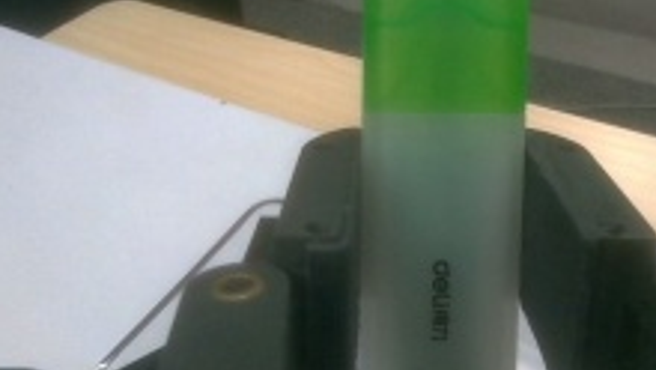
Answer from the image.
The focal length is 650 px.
(1) Is there a green-capped highlighter in this image? Write 1 for yes and 0 for no.
Solution: 1
(2) Give me the range from the camera to the surface at (198, 305).
Solution: 6.6 centimetres
(3) distance from camera to the surface at (141, 108)?
Solution: 36.8 centimetres
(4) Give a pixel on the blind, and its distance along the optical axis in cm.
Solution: I'd need a view that shows the blind, and this one doesn't.
